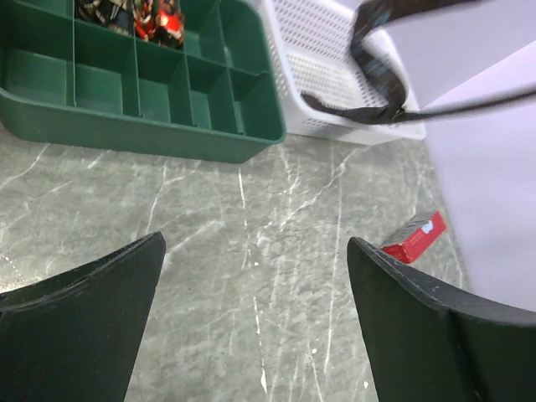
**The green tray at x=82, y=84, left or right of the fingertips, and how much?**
Left 21.1 cm.

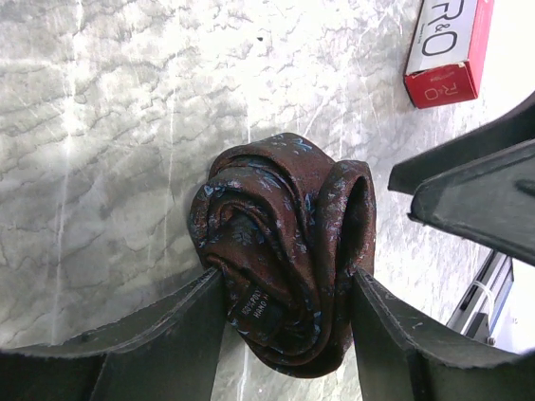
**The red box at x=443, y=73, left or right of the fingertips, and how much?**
Right 11.0 cm.

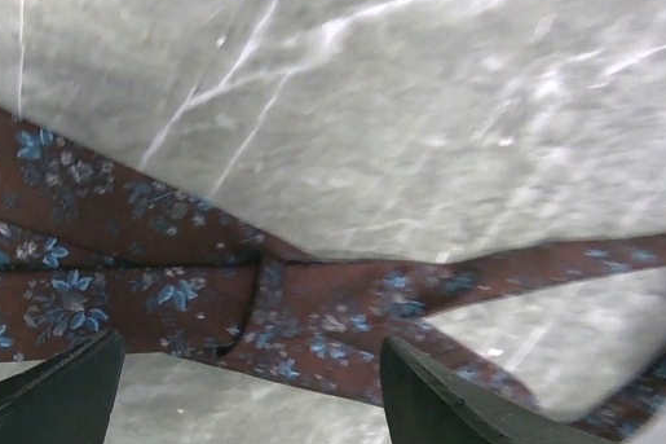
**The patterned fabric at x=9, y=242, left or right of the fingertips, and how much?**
Left 8.8 cm.

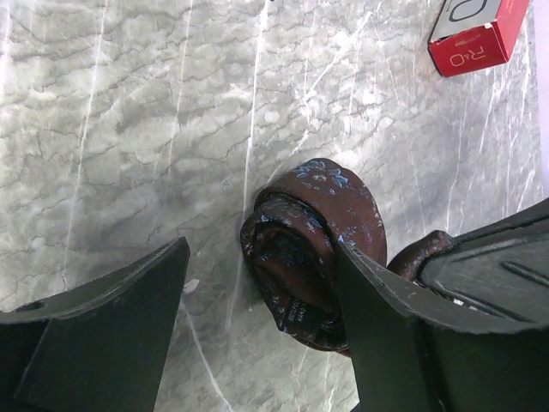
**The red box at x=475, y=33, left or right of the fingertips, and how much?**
Right 15.4 cm.

